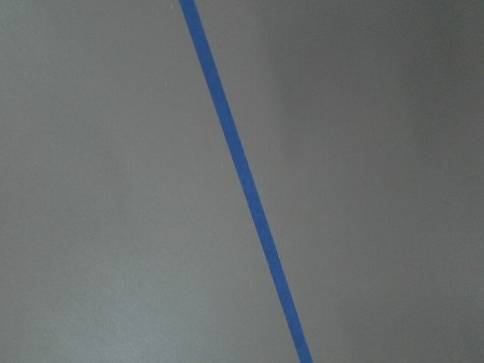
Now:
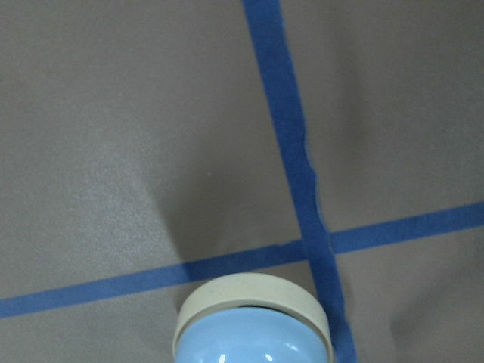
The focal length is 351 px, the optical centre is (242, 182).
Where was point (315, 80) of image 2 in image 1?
[317, 343]
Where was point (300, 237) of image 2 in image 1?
out of view
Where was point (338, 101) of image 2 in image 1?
[327, 350]
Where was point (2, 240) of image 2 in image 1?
out of view
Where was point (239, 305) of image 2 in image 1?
out of view
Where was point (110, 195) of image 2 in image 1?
out of view
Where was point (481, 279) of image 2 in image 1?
out of view
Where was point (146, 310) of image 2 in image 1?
out of view
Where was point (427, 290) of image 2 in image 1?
out of view
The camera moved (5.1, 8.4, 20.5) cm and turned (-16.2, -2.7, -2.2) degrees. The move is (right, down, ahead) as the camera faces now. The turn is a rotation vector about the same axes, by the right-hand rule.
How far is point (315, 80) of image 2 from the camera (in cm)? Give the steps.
Same point in image 1: (317, 343)
Lens distortion: small
Without the rotation = (317, 343) rotated by (16.2, 2.7, 2.2) degrees = (324, 238)
Parallax in y = 238 − 80 = 158 px
Pixels from centre = 238 − 182 = 56 px
Depth = (focal length × move down − pixels from centre × move ahead) ÷ parallax = (351 × 8.4 − 56 × 20.5) ÷ 158 = (2948.4 − 1148) ÷ 158 = 1800.4 ÷ 158 = 11.4 cm
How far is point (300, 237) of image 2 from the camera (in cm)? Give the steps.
Same point in image 1: out of view, so can't triangulate
Depth ≈ 14.2 cm
